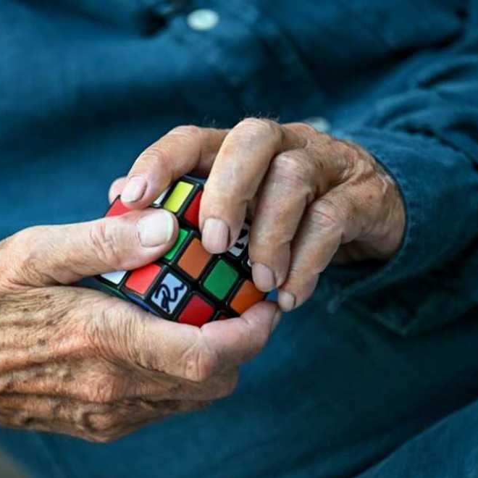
> What's the actual width across the shirt cuff at column 426, row 230 (centimetres)? A rough figure will do. Say it as you would aloud.
eleven centimetres
> Is the rubik's cube at column 187, row 269 more than 13 centimetres wide, edge to edge?
no
> What depth does the camera see the shirt cuff at column 426, row 230 at (centimetres)? A rough figure will do. Say it as you would aloud.
seventy centimetres
